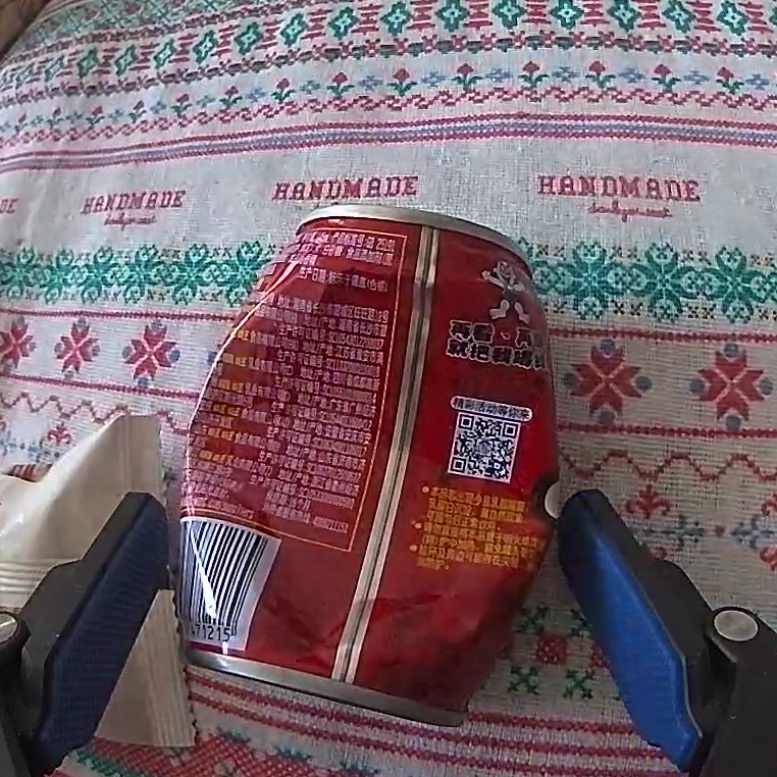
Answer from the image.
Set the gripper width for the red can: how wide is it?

~0.065 meters

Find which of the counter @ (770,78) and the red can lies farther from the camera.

The counter

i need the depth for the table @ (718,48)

~0.147 meters

